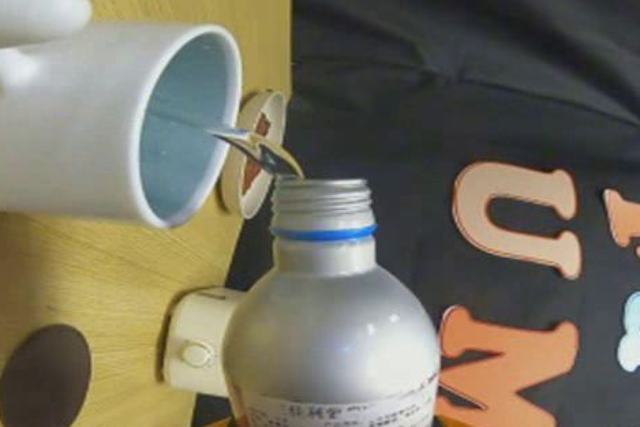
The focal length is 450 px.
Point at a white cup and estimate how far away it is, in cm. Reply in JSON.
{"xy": [48, 111], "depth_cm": 9.8}
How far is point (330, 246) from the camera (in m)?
0.11
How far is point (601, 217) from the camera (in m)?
0.83
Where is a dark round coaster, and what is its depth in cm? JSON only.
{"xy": [42, 388], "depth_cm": 23.5}
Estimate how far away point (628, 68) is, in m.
0.72
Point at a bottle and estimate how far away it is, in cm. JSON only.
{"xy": [328, 343], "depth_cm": 10.5}
